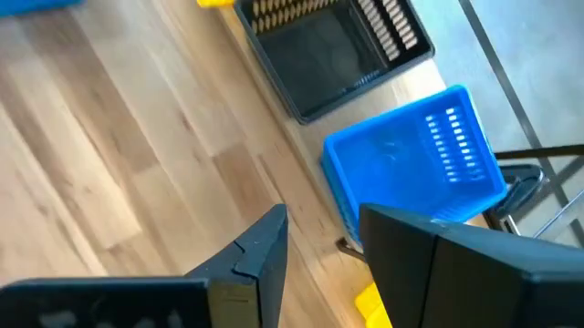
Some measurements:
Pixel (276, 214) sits 9.2 cm from the camera.
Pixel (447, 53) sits 152.2 cm from the camera.
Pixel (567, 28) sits 183.5 cm from the camera.
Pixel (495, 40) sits 163.8 cm from the camera.
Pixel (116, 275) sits 27.1 cm from the camera.
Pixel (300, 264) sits 32.7 cm from the camera.
